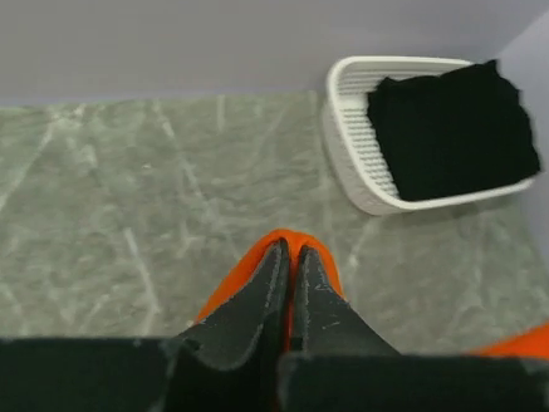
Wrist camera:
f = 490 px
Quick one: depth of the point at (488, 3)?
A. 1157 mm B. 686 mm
B. 686 mm

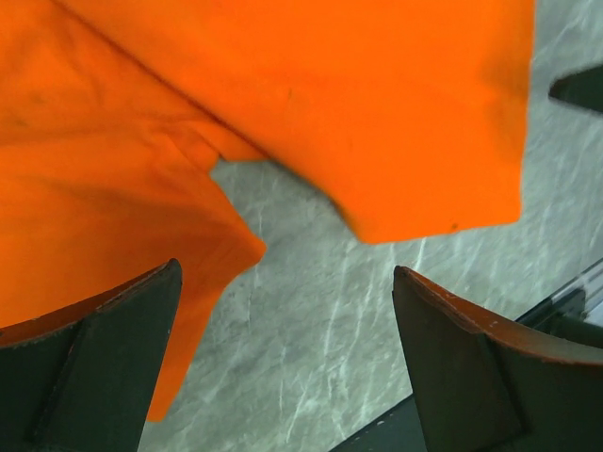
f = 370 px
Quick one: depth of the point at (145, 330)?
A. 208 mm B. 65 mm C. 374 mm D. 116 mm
D. 116 mm

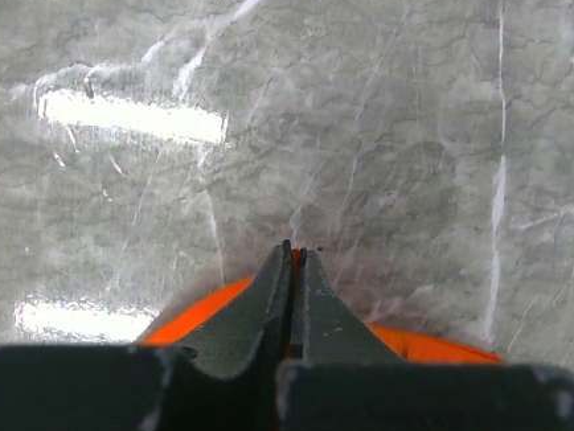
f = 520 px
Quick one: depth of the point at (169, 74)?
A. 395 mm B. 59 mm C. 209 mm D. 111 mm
C. 209 mm

